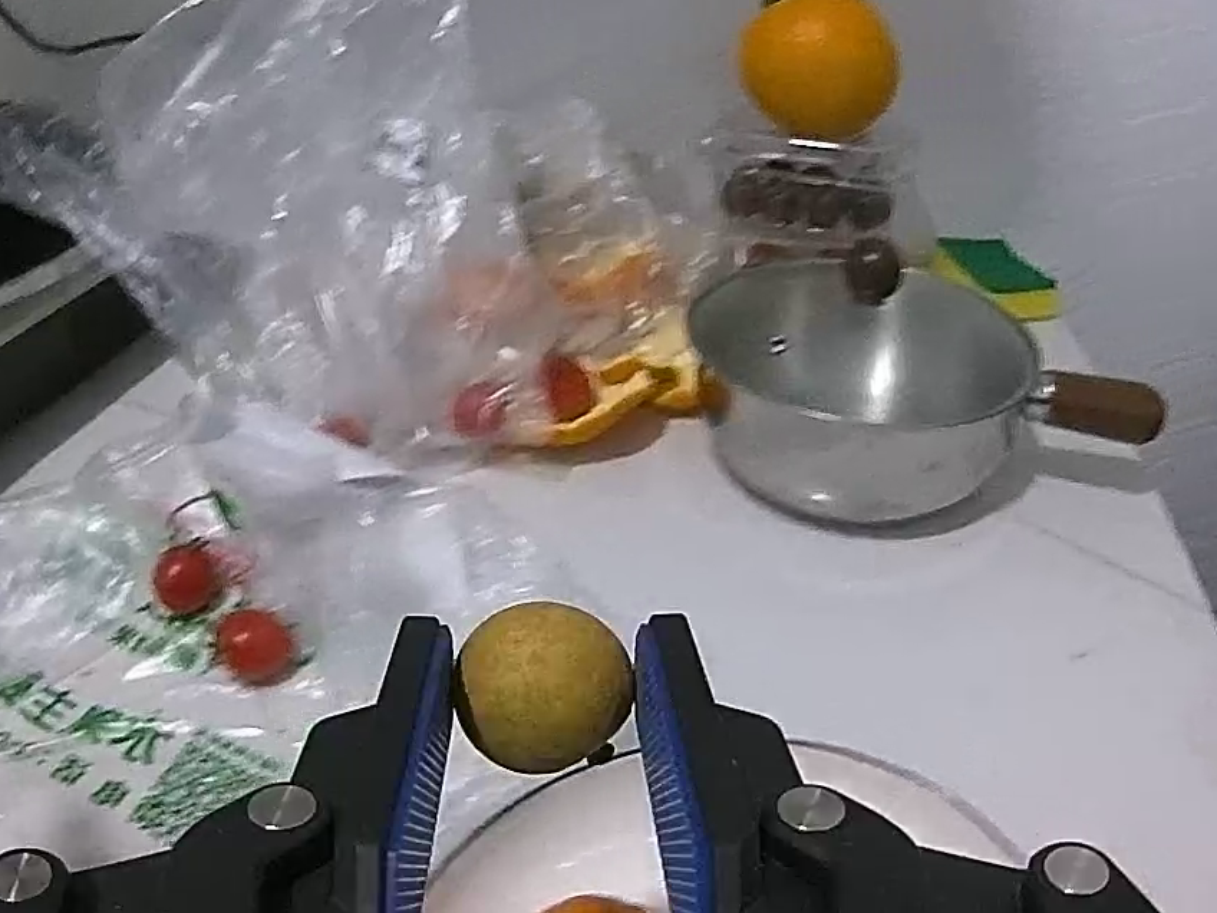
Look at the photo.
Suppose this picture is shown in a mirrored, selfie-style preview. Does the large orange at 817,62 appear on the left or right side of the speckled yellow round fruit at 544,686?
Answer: left
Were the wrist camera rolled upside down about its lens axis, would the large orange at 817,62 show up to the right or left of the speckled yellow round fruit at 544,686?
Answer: left
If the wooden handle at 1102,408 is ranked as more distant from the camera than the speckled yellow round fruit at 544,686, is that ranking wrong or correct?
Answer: correct
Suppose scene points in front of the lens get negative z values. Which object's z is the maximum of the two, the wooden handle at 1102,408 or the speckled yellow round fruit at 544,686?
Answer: the speckled yellow round fruit
